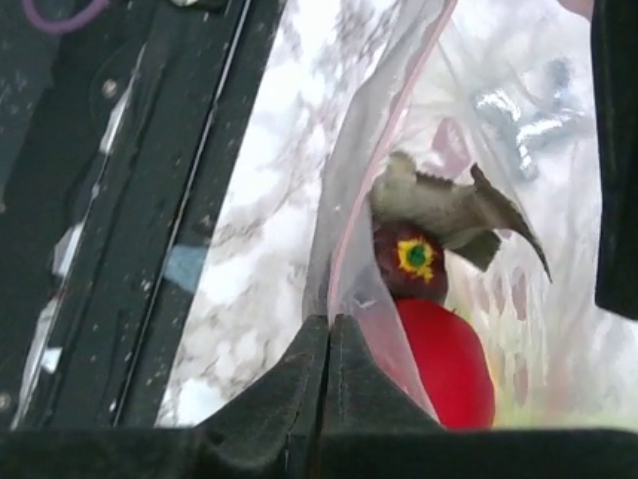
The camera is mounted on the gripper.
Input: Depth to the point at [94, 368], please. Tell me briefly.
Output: I'd say 0.425 m.
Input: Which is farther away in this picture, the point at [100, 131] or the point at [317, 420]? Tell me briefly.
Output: That's the point at [100, 131].
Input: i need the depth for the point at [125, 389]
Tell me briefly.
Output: 0.424 m from the camera.
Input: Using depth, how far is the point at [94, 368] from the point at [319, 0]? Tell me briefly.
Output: Roughly 0.335 m in a straight line.
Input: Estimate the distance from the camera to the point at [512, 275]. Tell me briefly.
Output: The point at [512, 275] sits about 0.443 m away.
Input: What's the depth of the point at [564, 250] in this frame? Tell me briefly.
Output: Its depth is about 0.449 m.
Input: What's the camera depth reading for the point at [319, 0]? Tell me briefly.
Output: Somewhere near 0.483 m.
